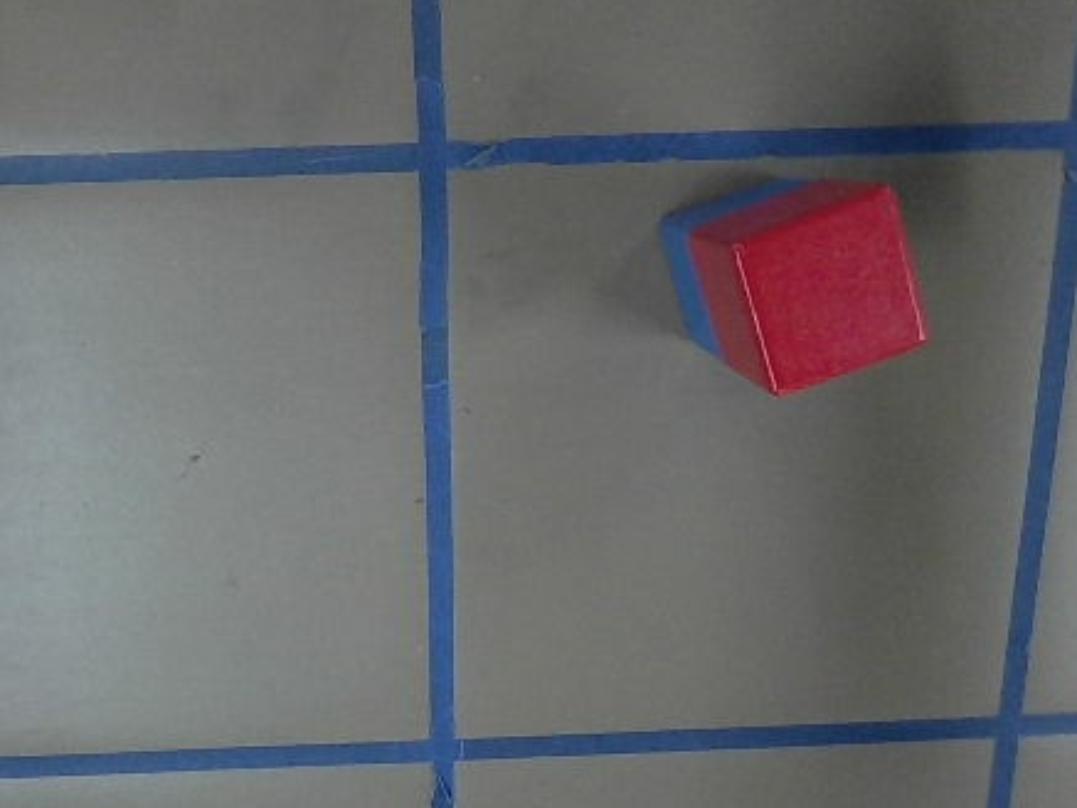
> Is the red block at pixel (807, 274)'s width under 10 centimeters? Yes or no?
yes
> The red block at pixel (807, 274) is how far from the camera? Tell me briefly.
Measured from the camera, the red block at pixel (807, 274) is 33 centimeters away.
